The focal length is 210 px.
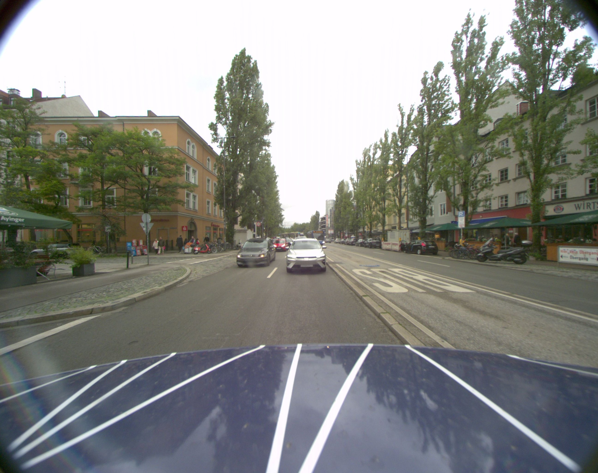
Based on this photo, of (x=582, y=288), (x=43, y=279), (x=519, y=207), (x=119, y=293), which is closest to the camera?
(x=119, y=293)

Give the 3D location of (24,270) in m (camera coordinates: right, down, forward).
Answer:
(-9.05, 1.04, 6.89)

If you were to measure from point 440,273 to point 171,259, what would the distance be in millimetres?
18219

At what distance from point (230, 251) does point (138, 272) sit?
15484 millimetres

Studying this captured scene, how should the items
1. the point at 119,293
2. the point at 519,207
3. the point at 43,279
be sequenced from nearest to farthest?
the point at 119,293 → the point at 43,279 → the point at 519,207

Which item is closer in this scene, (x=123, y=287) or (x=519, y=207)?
(x=123, y=287)

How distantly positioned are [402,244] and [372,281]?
19035 mm

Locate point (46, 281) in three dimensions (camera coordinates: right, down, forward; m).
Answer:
(-9.82, 1.66, 8.13)

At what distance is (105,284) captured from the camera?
7684mm

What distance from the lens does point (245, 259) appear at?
37.1 feet

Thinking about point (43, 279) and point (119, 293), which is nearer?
point (119, 293)

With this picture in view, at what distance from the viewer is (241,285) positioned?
767cm

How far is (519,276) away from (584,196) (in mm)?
15983

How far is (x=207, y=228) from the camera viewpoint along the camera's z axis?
36.9 metres

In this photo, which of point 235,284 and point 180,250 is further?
point 180,250

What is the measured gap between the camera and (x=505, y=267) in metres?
11.5

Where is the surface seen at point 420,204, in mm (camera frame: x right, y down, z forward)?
(15746, -4525, 27441)

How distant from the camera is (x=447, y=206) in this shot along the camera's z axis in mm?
32642

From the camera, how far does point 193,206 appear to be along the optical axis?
31.1m

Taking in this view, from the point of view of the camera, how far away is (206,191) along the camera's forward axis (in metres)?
34.8

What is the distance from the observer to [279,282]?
8048 mm

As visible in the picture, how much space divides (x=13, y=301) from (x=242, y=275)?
6.51 m

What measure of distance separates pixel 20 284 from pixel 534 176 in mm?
27136
